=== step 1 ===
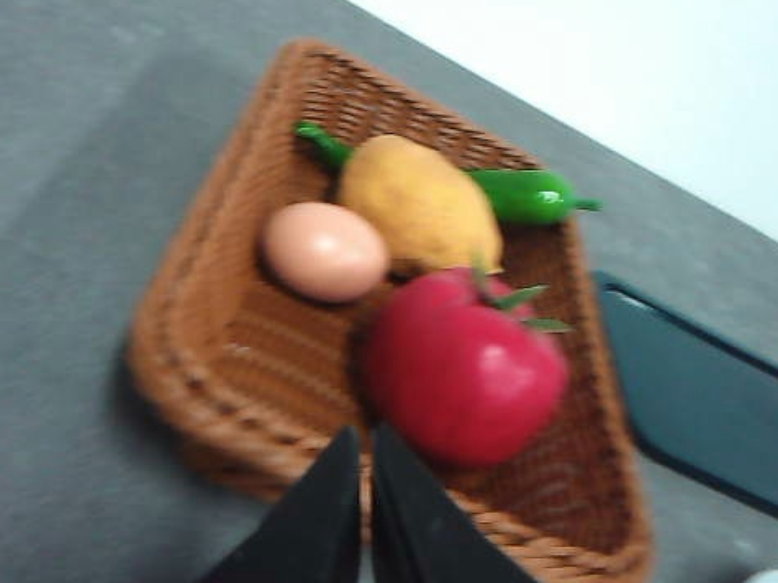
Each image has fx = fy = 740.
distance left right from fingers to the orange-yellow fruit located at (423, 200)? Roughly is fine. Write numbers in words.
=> Right by twenty-seven millimetres
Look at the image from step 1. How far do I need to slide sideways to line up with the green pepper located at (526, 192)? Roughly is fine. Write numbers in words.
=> Right by eighty-nine millimetres
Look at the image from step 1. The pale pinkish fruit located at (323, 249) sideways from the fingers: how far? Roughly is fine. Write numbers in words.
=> Left by twenty millimetres
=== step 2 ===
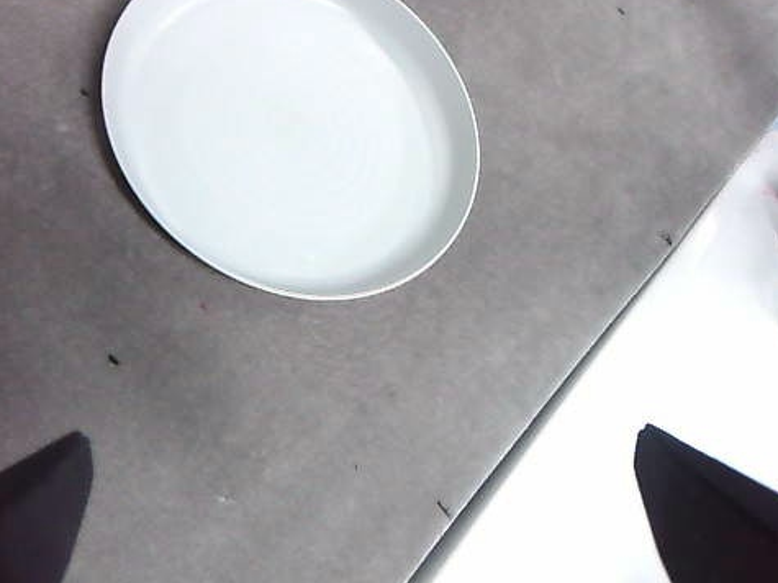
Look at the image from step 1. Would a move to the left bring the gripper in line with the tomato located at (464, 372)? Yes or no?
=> No
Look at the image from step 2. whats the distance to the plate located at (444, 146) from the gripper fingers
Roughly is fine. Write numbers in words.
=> Two hundred ninety-three millimetres
